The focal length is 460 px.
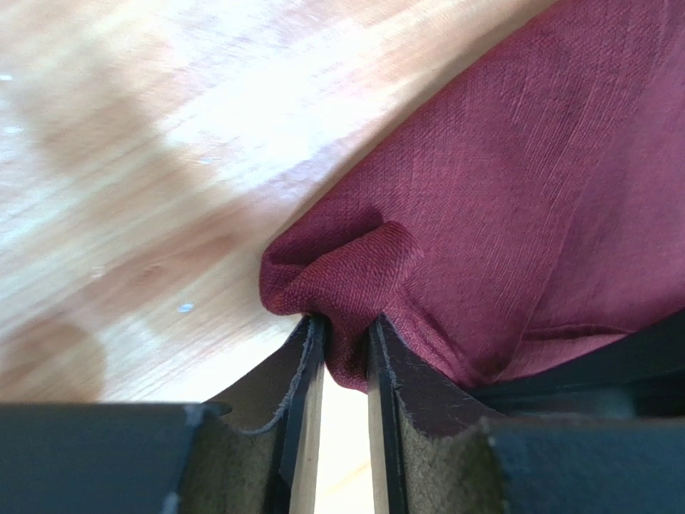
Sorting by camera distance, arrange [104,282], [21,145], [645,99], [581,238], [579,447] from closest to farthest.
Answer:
1. [579,447]
2. [21,145]
3. [104,282]
4. [645,99]
5. [581,238]

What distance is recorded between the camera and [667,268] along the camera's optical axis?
0.24 meters

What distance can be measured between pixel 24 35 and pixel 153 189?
1.60 inches

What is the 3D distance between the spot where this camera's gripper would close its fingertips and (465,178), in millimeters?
62

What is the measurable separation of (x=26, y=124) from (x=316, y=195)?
74 mm

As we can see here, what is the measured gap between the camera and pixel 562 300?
21.3 centimetres

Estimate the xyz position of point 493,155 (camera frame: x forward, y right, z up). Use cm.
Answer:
(15.8, 5.2, 3.5)

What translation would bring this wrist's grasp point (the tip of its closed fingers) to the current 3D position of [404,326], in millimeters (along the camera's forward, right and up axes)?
(15, 20, -4)

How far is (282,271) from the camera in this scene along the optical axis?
140mm

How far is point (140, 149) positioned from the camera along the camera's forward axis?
0.11 m

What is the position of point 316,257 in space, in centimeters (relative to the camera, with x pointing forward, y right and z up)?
(14.4, -0.8, 0.0)

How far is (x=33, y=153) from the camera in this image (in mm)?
105

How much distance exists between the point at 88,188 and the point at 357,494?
0.18 metres

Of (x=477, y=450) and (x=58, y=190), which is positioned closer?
(x=477, y=450)

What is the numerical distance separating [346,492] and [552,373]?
11.2cm

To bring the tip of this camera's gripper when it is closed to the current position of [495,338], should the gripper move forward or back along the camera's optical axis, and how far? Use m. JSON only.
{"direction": "forward", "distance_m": 0.047}

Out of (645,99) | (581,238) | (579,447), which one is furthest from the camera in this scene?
(581,238)

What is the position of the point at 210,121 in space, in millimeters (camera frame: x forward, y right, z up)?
(119, -34, 34)

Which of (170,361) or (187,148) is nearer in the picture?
(187,148)

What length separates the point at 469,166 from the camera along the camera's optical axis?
15.5 centimetres

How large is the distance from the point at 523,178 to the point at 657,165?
8.4 centimetres

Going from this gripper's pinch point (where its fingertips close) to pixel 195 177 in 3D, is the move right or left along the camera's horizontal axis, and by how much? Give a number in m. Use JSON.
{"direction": "left", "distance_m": 0.040}

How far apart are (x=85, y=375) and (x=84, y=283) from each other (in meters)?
0.03

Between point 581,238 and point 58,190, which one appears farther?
point 581,238

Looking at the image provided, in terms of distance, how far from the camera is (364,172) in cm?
14.1

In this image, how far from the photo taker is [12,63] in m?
0.10

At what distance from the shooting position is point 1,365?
122mm
